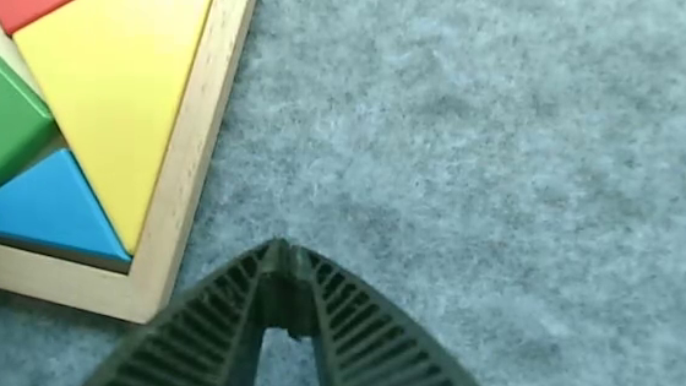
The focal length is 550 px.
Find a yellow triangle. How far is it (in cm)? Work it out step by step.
Location: (110, 54)
Endpoints: (15, 34), (184, 86)
Span in pixels = sqrt((184 - 15)^2 + (86 - 34)^2) = 177 px
Physical span ≈ 4.6 cm
Distance = focal length * physical span / span in pixels = 550 * 4.6 / 177 = 14.3 cm
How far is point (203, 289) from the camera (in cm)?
10.6
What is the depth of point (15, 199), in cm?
13.3
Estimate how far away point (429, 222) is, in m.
0.139
